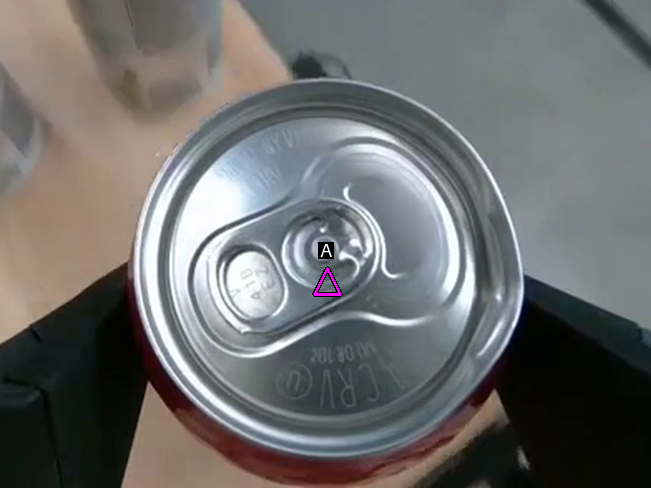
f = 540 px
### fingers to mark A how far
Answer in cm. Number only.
2.8

